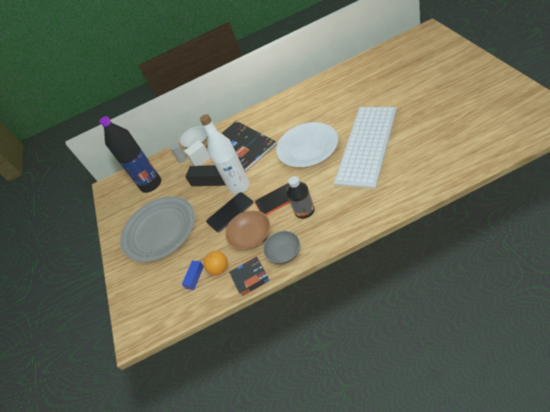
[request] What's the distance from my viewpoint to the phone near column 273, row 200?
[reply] approximately 1.42m
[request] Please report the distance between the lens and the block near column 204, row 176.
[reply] approximately 1.52m
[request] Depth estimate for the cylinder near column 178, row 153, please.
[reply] approximately 1.65m
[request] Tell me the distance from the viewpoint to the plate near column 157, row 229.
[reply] approximately 1.49m
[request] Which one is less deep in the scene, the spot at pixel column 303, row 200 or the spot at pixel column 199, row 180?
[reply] the spot at pixel column 303, row 200
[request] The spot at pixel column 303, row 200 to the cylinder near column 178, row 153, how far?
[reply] approximately 0.59m
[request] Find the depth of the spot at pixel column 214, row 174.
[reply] approximately 1.51m
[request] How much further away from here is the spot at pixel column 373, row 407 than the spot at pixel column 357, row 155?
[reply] approximately 0.37m
